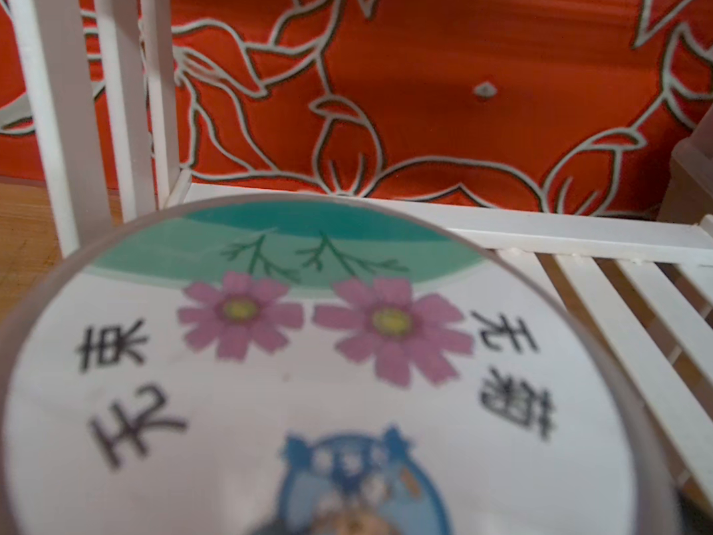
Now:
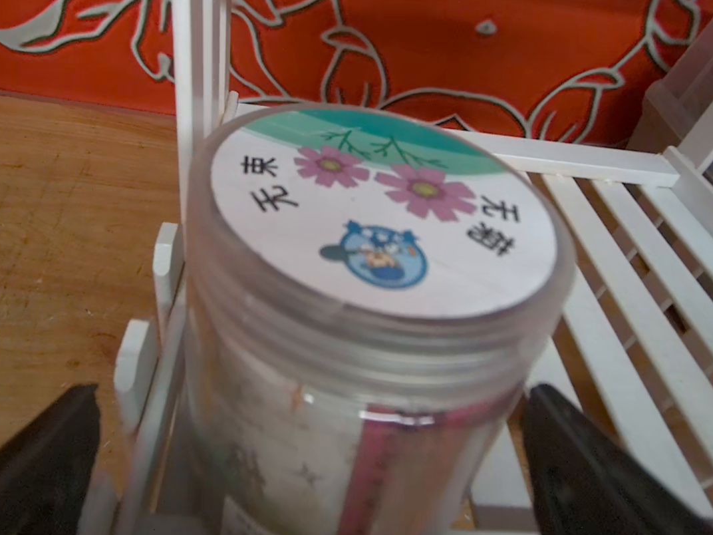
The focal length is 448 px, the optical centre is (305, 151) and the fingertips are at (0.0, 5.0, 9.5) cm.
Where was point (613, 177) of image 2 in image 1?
[643, 255]
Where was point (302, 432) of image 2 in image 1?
out of view
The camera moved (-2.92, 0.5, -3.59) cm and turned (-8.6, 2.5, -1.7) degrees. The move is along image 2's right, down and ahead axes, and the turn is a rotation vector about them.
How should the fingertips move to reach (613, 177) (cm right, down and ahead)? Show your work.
Same point in image 1: (643, 255)
Lens distortion: small, but non-square pixels can throw off triangulation
Estimated depth ≈ 27.7 cm
Right of the camera = (x - centre x) · depth / focal length = (613 - 305) · 27.7 / 448 = 19.0 cm
Down from the camera = (y - centre y) · depth / focal length = (177 - 151) · 27.7 / 448 = 1.6 cm
From the fingertips = (right, down, depth) - fingertips = (19.0, 1.6, 27.7) - (0.0, 5.0, 9.5) = (19.0, -3.4, 18.2) cm
Between the fingers? no
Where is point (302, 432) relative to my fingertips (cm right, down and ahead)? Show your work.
Same point in image 1: out of view, so can't triangulate
Estimated depth ≈ 8.0 cm
Right of the camera ≈ -0.1 cm
Down from the camera ≈ 4.7 cm
From the fingertips = (right, down, depth) - fingertips = (-0.1, 4.7, 8.0) - (0.0, 5.0, 9.5) = (-0.1, -0.3, -1.5) cm
Between the fingers? maybe
